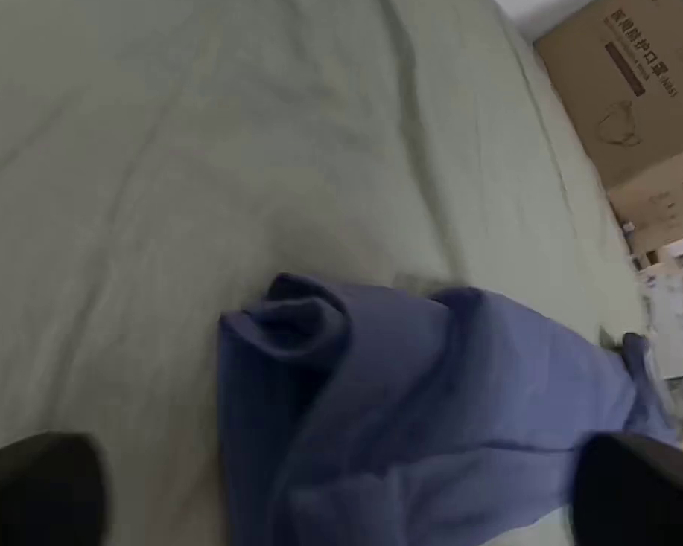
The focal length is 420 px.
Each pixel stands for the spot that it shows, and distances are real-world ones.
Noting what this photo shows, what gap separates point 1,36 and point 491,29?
0.76 metres

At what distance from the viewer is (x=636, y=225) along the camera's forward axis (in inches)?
40.56

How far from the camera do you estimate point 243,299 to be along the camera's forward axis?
0.14m

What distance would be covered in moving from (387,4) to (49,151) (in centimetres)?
32.8

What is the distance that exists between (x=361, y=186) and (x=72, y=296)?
144mm

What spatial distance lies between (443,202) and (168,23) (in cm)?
18.8

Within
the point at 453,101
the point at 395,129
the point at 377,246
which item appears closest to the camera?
the point at 377,246

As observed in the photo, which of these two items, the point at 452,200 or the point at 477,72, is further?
the point at 477,72

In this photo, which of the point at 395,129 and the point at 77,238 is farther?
the point at 395,129

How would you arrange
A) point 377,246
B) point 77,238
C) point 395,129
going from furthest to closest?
point 395,129 > point 377,246 > point 77,238

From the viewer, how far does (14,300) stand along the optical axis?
88 millimetres

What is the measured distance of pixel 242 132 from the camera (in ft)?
0.54

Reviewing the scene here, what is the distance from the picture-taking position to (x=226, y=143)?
0.513 feet

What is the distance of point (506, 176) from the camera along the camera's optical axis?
0.37m

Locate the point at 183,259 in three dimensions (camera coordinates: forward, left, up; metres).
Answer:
(0.128, 0.050, 0.004)

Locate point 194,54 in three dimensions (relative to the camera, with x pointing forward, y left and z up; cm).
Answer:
(15.9, 6.4, 9.4)

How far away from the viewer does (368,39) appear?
0.27 metres

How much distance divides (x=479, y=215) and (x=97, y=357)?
10.36 inches

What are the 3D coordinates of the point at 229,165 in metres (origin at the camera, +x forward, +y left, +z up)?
(0.154, 0.043, 0.041)

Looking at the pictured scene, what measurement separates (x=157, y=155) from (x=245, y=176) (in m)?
0.04

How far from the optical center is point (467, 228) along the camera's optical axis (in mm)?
271

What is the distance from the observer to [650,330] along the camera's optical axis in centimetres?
82.0

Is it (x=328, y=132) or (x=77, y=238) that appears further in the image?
(x=328, y=132)
